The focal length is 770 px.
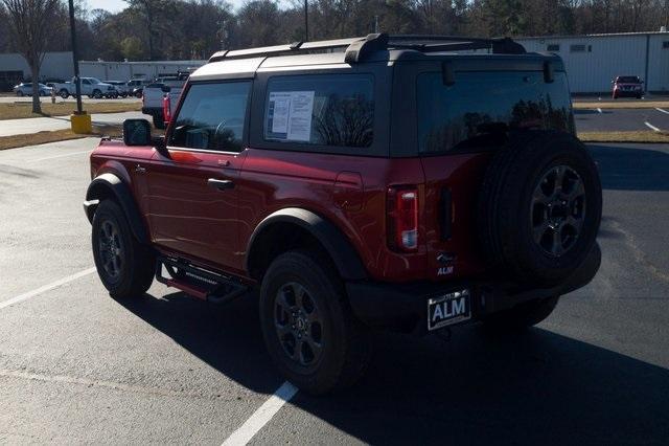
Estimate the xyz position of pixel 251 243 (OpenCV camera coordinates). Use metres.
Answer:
(-0.54, 0.13, 5.00)

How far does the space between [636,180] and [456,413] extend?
31.4 ft

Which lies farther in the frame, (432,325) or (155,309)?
(155,309)

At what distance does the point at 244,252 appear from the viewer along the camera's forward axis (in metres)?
5.25

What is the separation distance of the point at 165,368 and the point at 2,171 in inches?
516

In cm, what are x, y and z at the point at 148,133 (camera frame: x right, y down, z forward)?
(-154, -74, 641)

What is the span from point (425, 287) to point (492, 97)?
4.14ft

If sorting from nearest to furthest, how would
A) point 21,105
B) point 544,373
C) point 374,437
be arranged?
1. point 374,437
2. point 544,373
3. point 21,105

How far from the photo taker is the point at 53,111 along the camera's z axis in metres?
43.2

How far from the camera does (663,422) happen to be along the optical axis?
4258mm

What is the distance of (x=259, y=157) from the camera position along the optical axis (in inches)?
199

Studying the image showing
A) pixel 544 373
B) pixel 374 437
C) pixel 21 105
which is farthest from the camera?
pixel 21 105

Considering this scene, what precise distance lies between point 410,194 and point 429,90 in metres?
0.62

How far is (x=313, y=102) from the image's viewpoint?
478 centimetres

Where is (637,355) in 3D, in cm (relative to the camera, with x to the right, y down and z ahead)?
(207, 90, 527)

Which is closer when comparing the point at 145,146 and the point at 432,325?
the point at 432,325

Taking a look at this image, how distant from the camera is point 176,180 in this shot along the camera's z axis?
5891 mm

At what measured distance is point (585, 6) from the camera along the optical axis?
73.4m

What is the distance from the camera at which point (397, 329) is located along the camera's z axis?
433 centimetres

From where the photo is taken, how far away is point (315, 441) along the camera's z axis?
4.17 metres

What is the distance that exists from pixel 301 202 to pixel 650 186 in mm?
9171

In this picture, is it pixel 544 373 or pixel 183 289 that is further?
pixel 183 289

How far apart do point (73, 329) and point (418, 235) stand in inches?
130
